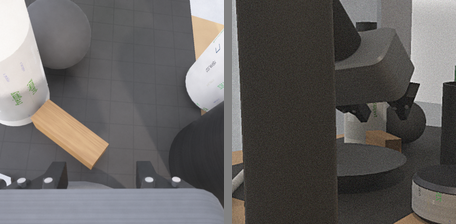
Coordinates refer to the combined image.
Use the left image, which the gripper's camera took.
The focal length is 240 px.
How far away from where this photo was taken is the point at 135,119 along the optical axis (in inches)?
9.53

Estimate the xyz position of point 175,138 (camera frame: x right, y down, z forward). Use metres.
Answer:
(0.062, 0.026, 0.232)

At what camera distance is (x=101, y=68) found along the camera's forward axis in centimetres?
25.6

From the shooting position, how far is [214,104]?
0.233 meters

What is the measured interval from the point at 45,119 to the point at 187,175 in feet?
0.410

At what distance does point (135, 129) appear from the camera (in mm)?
238

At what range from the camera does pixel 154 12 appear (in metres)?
0.292

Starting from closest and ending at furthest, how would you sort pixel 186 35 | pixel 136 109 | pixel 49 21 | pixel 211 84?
1. pixel 49 21
2. pixel 211 84
3. pixel 136 109
4. pixel 186 35

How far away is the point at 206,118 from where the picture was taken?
0.178 meters

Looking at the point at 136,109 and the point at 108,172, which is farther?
the point at 136,109

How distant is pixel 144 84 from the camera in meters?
0.257

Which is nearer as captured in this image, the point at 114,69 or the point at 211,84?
the point at 211,84

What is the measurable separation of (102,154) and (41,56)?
0.104 meters

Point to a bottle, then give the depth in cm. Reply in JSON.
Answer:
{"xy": [3, 61], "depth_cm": 13.1}

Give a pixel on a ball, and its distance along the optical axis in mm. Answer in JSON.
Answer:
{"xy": [60, 32], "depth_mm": 196}

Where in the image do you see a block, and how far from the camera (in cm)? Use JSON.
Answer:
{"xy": [69, 134], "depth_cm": 19.9}

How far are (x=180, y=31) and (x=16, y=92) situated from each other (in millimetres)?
210

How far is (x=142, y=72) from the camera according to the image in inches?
10.30

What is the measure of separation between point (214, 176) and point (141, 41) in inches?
6.85

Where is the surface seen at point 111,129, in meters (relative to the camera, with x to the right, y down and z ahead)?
(0.000, 0.017, 0.235)
